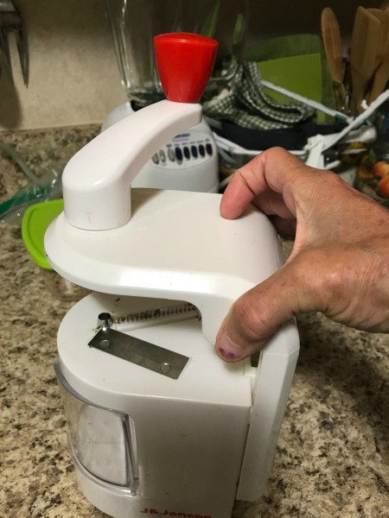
Query: How far is the wooden utensil at pixel (363, 53) from the dish towel at pixel (254, 104), in cm?
Result: Measured point to point, the wooden utensil at pixel (363, 53) and the dish towel at pixel (254, 104) are 11.9 centimeters apart.
Query: what depth is the wooden utensil at pixel (363, 53) at
(Unit: cm)
Result: The z-distance from the camera to the wooden utensil at pixel (363, 53) is 71.7 centimeters.
Query: Which of these two is further from the camera: the spot at (227, 74), the spot at (214, 381)?
Result: In terms of distance to the camera, between the spot at (227, 74) and the spot at (214, 381) the larger belongs to the spot at (227, 74).
Query: Along the viewing direction, how far away is the spot at (355, 384), in cm?
Result: Seen from the camera, the spot at (355, 384) lies at a depth of 55.0 centimeters.
Query: How far back from the lens is the dish towel, in cm?
Result: The dish towel appears at a camera distance of 70.5 centimeters.
Query: Find the distance between the spot at (2, 281) and the camera. (Unit: cm)
Result: The distance between the lens and the spot at (2, 281) is 63.3 centimeters.
Query: Give me the direct distance from the spot at (2, 281) to the spot at (355, 384). (Unit: cm)
Result: The straight-line distance between the spot at (2, 281) and the spot at (355, 384) is 30.7 centimeters.
